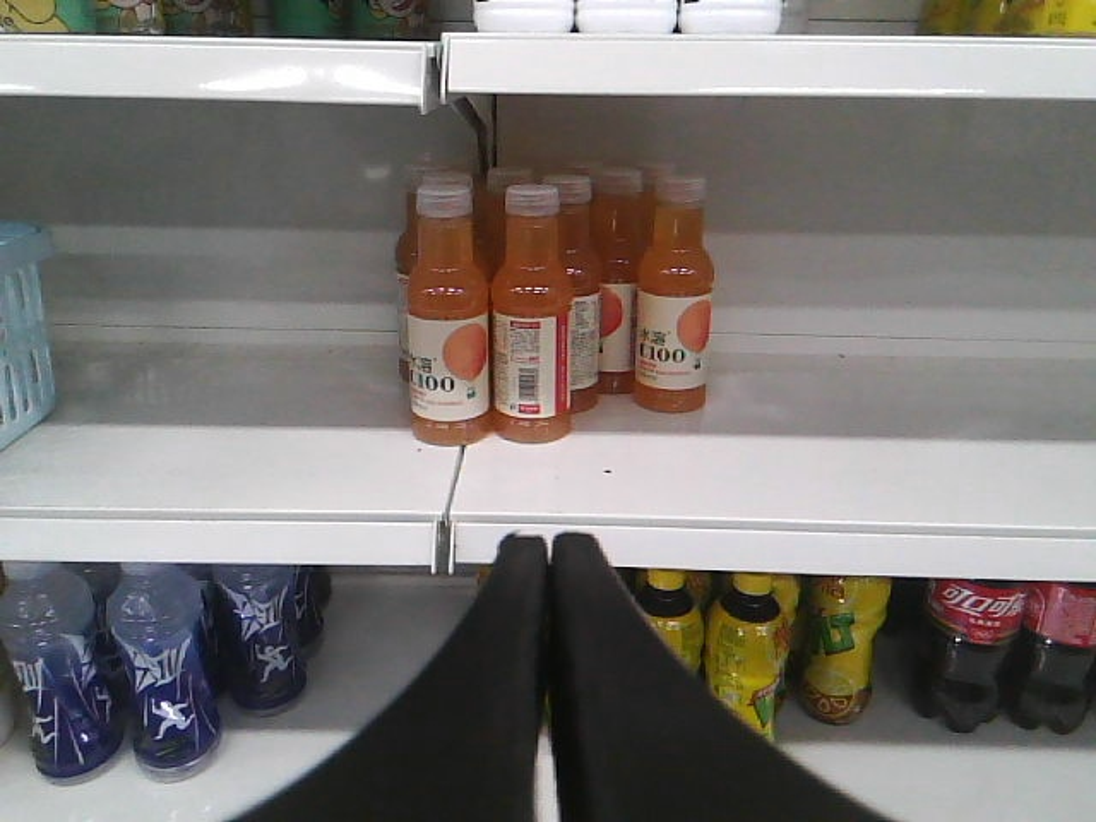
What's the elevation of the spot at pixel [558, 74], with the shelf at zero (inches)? It's 11.1 in up.
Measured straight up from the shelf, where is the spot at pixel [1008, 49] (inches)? Its height is 11.7 in.
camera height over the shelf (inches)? The camera is at 11.9 in.
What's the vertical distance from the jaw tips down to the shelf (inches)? I'd estimate 9.0 in.
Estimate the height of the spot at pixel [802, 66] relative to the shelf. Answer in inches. Its height is 11.3 in.
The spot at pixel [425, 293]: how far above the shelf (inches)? Its height is 4.8 in.
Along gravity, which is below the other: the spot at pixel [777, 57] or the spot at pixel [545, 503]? It's the spot at pixel [545, 503].
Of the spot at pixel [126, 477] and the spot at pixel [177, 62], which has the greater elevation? The spot at pixel [177, 62] is higher.
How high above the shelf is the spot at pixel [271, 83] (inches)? Its height is 10.8 in.
